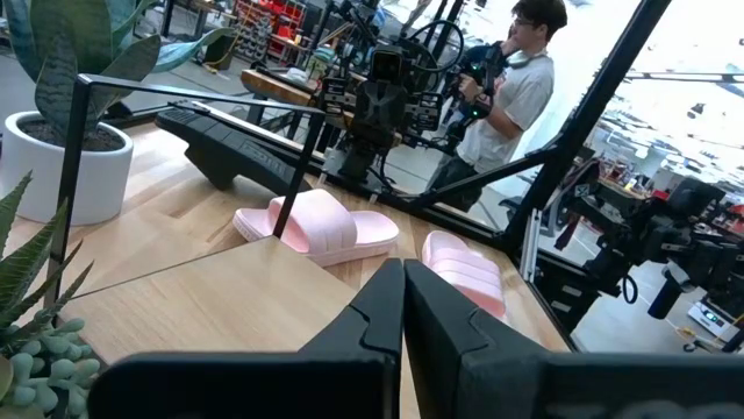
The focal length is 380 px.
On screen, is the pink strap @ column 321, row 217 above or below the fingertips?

above

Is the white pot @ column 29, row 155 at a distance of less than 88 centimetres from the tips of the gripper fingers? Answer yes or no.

yes

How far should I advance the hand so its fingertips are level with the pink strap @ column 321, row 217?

around 34 centimetres

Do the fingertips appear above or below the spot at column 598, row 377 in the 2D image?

above

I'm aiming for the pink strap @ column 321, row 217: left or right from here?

left

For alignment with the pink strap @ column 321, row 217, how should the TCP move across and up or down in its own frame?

left 8 centimetres, down 11 centimetres

